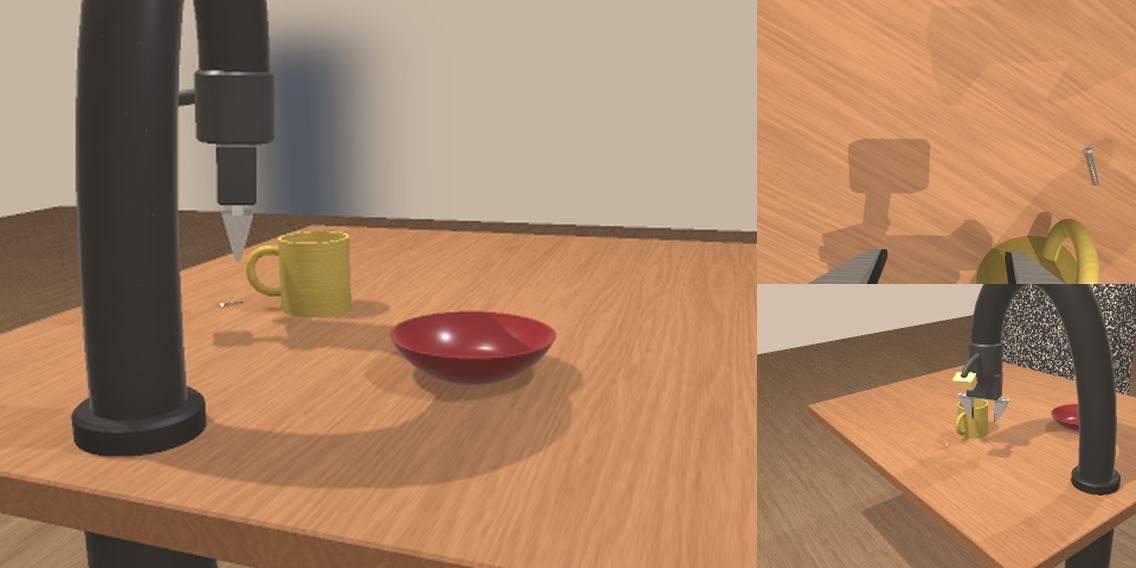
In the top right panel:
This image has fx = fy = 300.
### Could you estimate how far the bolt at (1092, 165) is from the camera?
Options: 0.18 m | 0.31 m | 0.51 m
0.18 m

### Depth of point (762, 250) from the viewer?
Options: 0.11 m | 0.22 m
0.22 m

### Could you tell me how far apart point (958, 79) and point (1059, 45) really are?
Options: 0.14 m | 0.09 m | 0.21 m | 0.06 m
0.06 m

